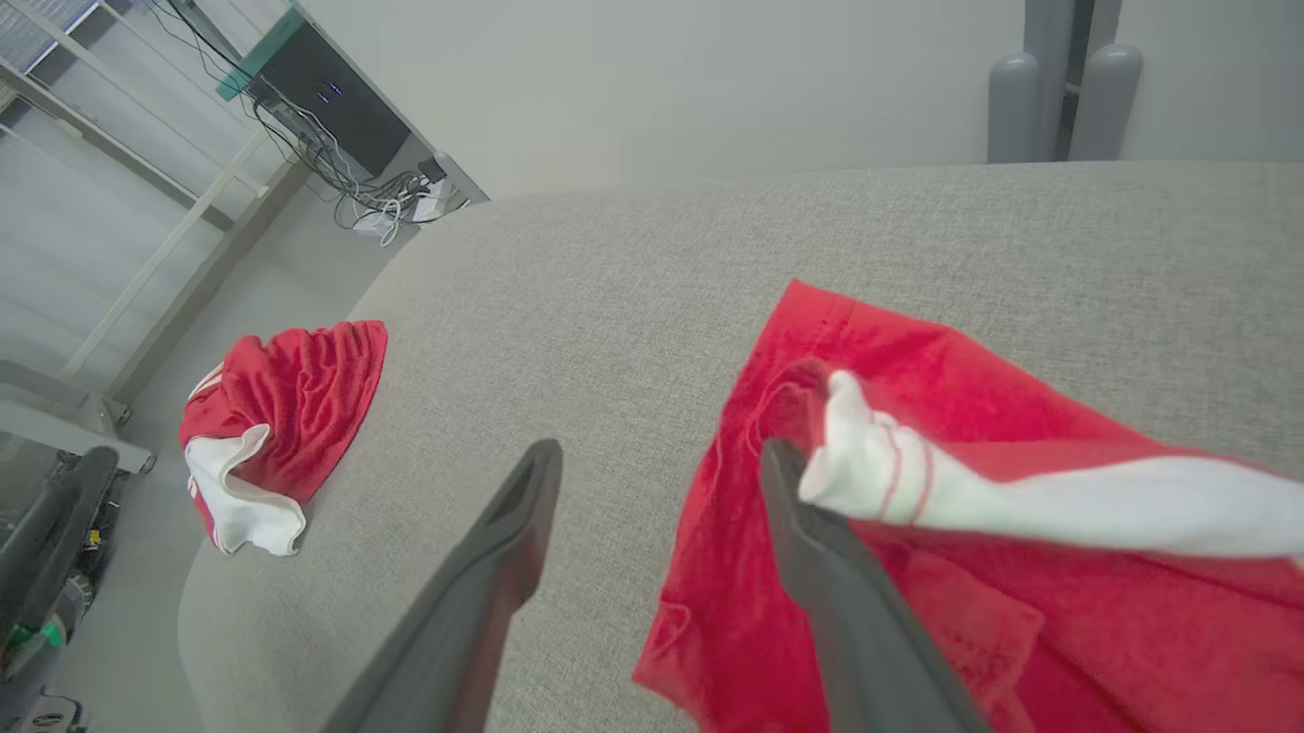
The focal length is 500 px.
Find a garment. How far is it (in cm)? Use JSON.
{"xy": [278, 405], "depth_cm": 36.1}
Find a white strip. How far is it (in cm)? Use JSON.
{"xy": [147, 266], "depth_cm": 200.8}
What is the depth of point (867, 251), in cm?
24.3
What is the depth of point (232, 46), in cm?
144.0
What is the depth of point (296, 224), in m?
2.035
